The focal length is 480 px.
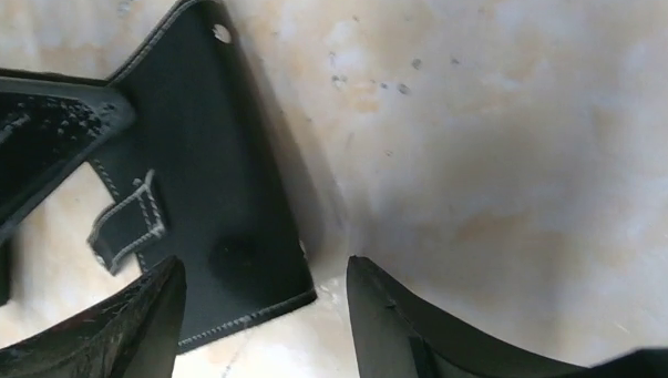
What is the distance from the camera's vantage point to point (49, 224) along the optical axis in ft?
0.799

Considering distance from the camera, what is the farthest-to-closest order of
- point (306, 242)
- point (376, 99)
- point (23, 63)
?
point (23, 63), point (306, 242), point (376, 99)

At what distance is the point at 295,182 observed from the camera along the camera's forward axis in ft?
0.527

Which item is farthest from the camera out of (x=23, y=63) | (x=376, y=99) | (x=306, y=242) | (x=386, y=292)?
(x=23, y=63)

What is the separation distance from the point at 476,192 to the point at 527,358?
0.064 metres

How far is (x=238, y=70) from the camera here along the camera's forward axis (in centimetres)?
15.6

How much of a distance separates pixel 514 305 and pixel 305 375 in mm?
81

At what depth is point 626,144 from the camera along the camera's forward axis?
115mm

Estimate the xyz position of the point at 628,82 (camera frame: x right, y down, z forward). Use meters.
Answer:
(0.064, -0.023, 0.113)

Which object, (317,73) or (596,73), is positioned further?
(317,73)

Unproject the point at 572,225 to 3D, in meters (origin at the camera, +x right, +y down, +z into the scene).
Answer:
(0.058, 0.009, 0.123)

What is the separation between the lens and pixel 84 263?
233 millimetres

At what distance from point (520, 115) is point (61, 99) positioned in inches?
5.48

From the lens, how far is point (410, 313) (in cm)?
9.8

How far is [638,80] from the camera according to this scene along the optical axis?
4.40 inches

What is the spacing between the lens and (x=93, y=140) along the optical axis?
0.531 ft

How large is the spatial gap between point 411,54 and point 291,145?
0.158 feet

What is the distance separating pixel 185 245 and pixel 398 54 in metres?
0.095

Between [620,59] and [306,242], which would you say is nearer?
[620,59]

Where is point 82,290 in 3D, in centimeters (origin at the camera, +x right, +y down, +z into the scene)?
(-13.4, 5.4, 24.0)

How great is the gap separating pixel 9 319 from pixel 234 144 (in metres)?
0.249

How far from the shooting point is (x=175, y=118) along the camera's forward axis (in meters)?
0.160

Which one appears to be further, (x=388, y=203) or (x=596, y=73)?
(x=388, y=203)
